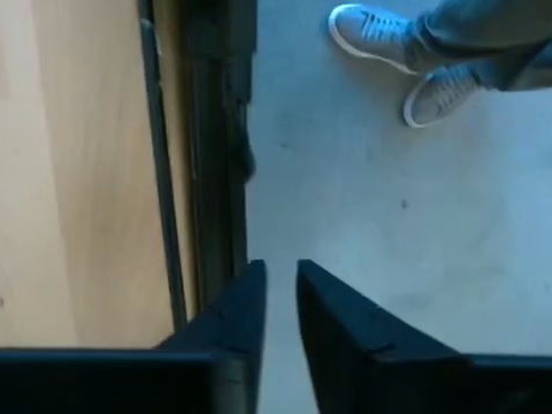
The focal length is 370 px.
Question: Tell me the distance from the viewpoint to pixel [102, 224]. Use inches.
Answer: 5.8

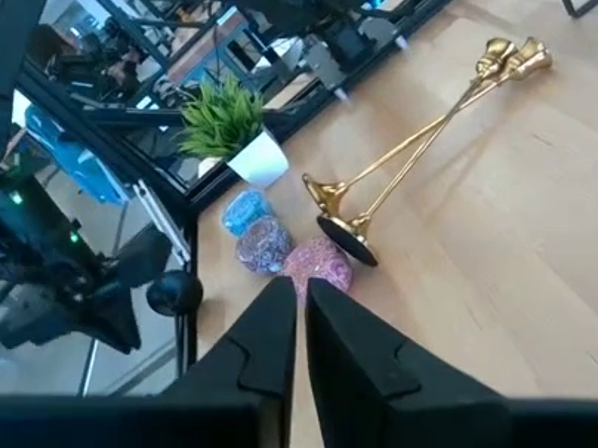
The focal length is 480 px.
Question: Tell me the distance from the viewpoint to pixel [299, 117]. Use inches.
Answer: 28.3

